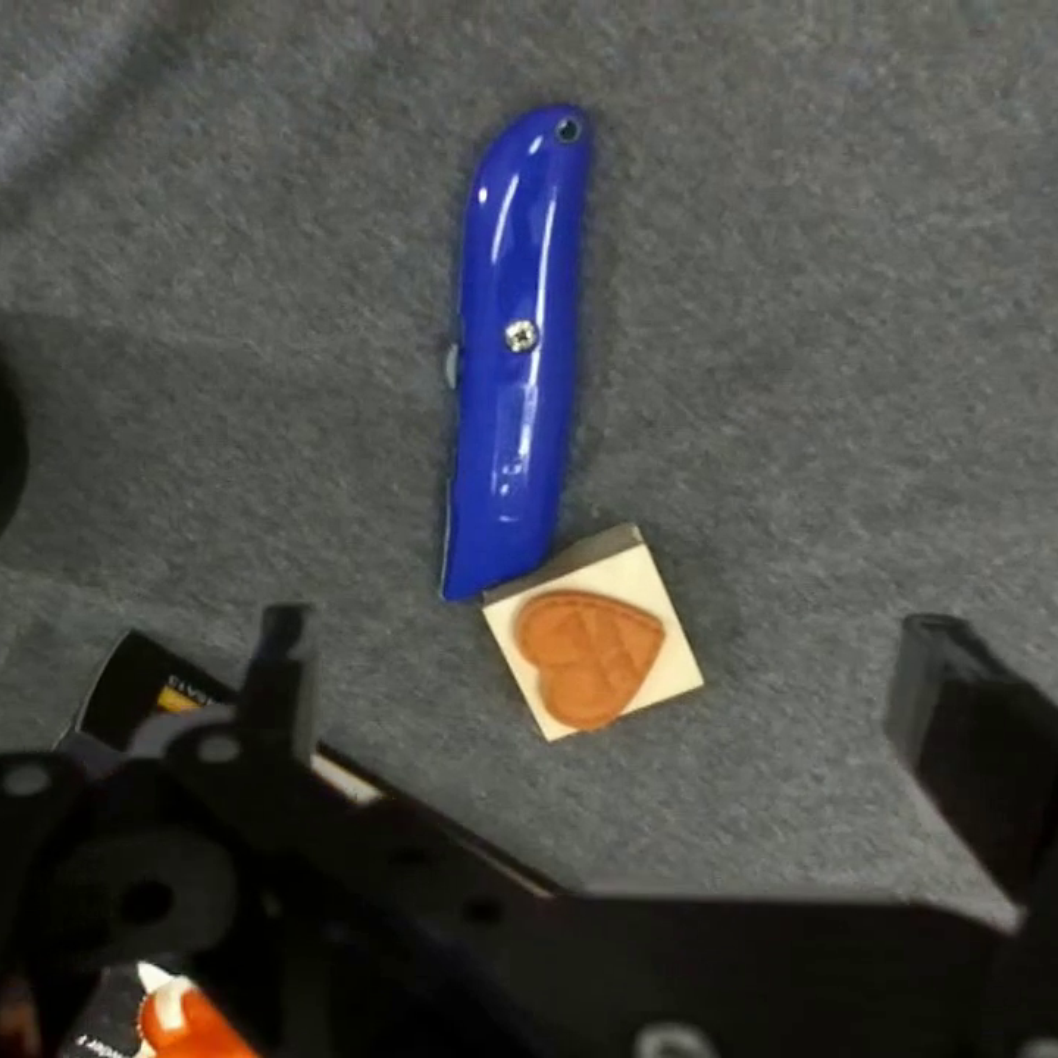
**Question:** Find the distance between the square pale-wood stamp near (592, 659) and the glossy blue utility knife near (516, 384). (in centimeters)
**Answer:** 8.7

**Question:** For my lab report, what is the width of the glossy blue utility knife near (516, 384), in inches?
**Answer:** 1.3

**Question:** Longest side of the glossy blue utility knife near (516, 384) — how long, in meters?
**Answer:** 0.134

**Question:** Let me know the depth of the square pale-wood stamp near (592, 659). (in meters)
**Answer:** 0.324

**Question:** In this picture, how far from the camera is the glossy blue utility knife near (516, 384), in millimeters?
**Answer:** 296

